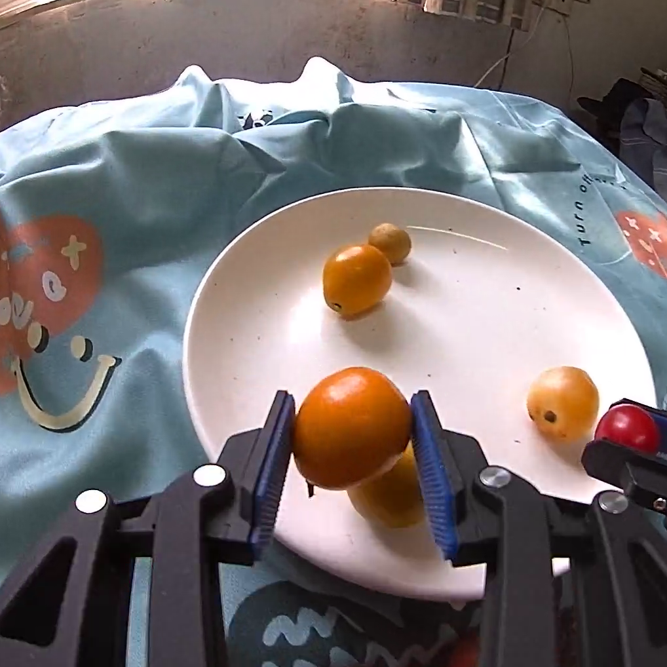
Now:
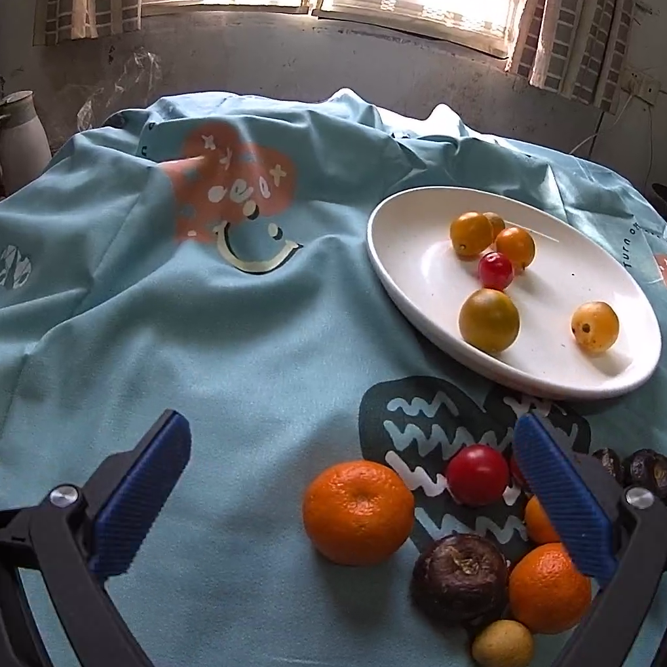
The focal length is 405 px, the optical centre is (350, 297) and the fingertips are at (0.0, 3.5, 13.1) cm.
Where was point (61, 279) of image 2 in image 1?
out of view
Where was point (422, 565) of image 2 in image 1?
out of view
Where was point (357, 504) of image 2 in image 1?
out of view
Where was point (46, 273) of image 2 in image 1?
out of view
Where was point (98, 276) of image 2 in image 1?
out of view
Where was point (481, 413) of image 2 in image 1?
[396, 628]
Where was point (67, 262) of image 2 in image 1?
out of view
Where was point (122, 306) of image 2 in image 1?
out of view
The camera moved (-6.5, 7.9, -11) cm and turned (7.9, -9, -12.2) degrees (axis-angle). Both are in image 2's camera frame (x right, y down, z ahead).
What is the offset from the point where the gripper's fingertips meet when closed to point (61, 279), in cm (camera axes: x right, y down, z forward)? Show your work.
In image 1: out of view, so can't triangulate
Depth by eye: about 21.2 cm
Right of the camera: about -18.7 cm
Down from the camera: about -1.2 cm
From the fingertips = (right, down, depth) - fingertips = (-18.7, -1.2, 21.2) - (0.0, 3.5, 13.1) = (-18.7, -4.7, 8.1) cm
Between the fingers? no
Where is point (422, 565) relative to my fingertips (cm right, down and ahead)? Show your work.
In image 1: out of view, so can't triangulate
Depth by eye: about 14.1 cm
Right of the camera: about 3.0 cm
Down from the camera: about 11.3 cm
From the fingertips = (right, down, depth) - fingertips = (3.0, 11.3, 14.1) - (0.0, 3.5, 13.1) = (3.0, 7.8, 1.0) cm
Between the fingers? no
